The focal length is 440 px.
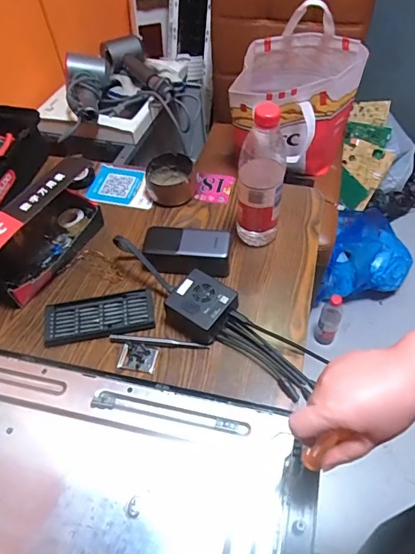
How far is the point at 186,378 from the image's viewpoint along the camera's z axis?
22.74 inches

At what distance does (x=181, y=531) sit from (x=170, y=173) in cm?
56.5

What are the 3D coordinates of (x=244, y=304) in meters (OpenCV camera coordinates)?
(0.053, 0.040, 0.640)

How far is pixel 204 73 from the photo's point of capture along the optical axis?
1562 millimetres

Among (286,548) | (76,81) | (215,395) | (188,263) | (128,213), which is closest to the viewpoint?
(286,548)

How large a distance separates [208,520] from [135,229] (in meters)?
0.453

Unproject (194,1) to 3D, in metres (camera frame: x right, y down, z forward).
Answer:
(-0.045, -0.945, 1.515)

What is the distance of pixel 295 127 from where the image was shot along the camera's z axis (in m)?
1.056

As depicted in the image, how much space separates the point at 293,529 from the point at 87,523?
0.217 metres

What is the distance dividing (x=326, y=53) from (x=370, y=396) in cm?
97.2

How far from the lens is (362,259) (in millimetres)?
1329

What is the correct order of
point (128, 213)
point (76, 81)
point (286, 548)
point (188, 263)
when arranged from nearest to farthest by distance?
point (286, 548) < point (188, 263) < point (128, 213) < point (76, 81)

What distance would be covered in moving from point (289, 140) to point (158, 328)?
2.253ft

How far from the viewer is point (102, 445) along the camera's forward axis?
0.518m

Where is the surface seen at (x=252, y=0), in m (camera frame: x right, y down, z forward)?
(0.113, -0.697, 1.112)

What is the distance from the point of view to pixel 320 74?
44.26 inches

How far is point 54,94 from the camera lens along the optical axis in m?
1.047

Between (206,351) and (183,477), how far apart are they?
16.3 cm

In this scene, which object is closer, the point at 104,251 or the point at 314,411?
the point at 314,411

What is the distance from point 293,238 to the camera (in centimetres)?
70.0

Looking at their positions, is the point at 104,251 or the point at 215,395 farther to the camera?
the point at 104,251

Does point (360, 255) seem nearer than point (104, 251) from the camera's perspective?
No

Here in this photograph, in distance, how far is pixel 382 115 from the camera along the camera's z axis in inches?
61.73
